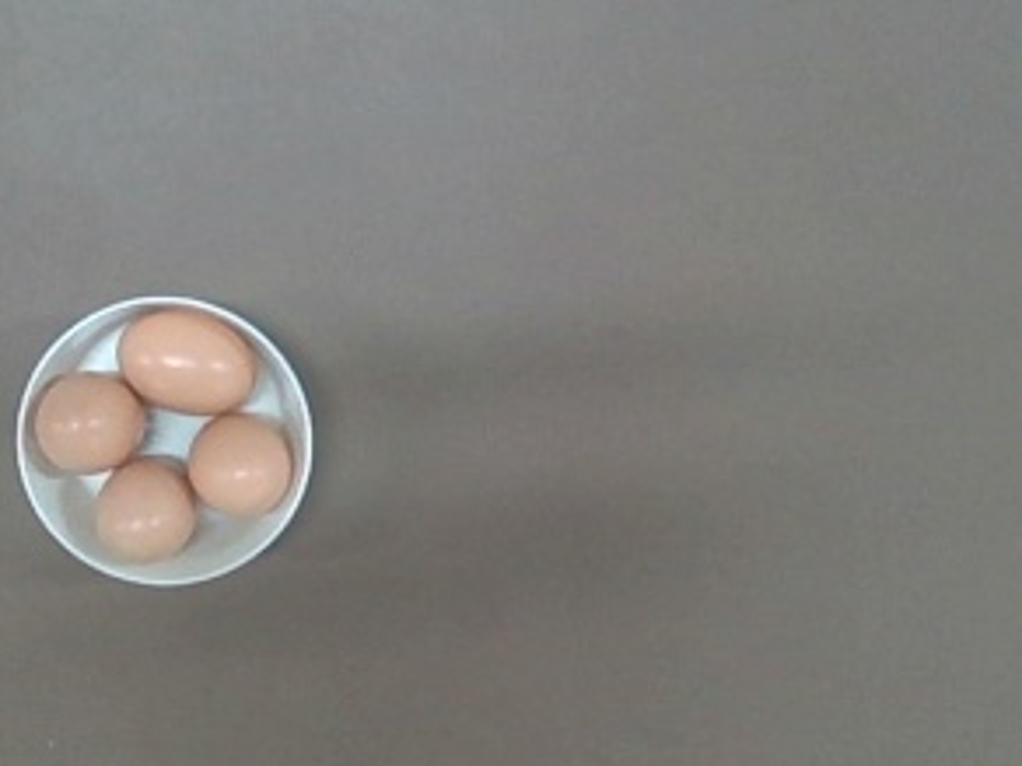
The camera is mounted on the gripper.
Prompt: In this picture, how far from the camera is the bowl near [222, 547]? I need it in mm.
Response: 561 millimeters

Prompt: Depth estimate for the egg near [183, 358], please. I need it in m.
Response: 0.547 meters

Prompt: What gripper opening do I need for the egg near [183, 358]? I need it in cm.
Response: 5.4 centimeters

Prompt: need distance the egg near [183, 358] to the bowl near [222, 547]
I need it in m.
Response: 0.081 meters

